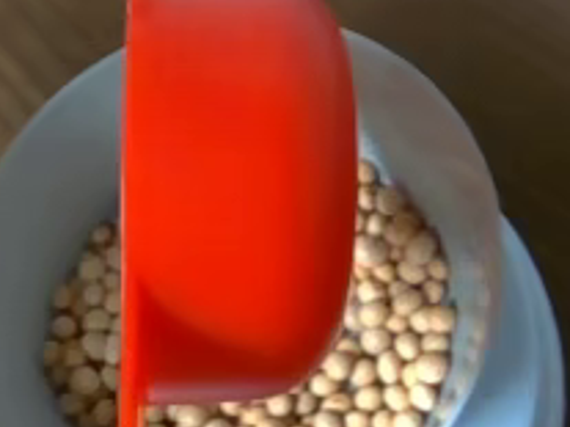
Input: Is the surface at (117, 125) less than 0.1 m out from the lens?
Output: no
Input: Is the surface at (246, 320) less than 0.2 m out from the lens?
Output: yes
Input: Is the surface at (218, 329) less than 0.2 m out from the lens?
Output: yes
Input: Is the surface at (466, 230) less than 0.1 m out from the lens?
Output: no
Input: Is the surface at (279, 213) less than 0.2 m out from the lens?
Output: yes
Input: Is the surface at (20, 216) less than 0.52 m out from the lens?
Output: yes
